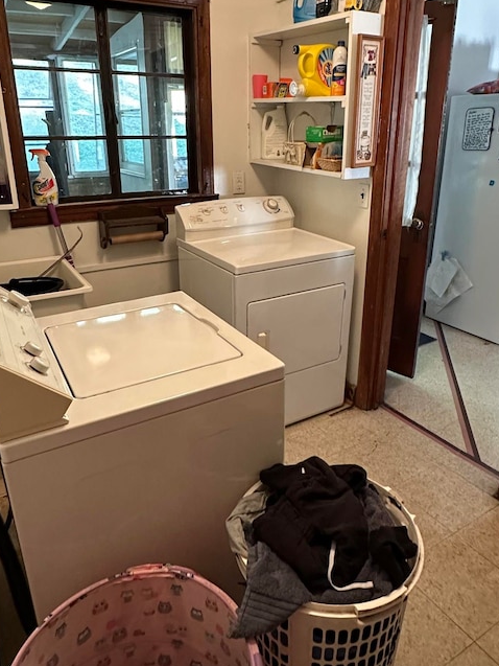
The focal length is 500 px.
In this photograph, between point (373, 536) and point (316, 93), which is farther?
point (316, 93)

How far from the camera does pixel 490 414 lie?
2.78 m

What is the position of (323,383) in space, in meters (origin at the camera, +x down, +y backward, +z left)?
(0.26, -2.66, -0.39)

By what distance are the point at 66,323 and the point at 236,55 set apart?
77.5 inches

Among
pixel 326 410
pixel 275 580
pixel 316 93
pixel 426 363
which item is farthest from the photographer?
pixel 426 363

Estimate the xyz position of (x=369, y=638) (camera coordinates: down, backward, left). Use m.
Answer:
(0.65, -1.10, -0.26)

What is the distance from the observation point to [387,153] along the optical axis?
2276mm

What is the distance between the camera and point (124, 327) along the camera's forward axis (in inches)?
60.4

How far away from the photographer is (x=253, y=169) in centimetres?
297

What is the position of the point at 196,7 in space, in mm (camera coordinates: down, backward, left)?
(-1701, -2485, 276)

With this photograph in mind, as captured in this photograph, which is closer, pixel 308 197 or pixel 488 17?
pixel 308 197

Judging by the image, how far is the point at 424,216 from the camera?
277 centimetres

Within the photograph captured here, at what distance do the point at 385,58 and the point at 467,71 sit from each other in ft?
6.58

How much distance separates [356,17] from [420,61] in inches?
23.5

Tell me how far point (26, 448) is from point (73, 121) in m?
2.00

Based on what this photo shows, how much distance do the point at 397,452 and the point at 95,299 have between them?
1.75 meters

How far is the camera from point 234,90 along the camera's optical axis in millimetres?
2741

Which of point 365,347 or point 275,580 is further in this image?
point 365,347

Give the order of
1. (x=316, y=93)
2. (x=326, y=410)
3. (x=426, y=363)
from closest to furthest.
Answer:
(x=316, y=93) < (x=326, y=410) < (x=426, y=363)

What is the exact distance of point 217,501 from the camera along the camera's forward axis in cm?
135

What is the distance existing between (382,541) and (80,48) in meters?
2.54

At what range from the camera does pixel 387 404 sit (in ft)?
9.39

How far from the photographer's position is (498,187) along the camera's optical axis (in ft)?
11.1
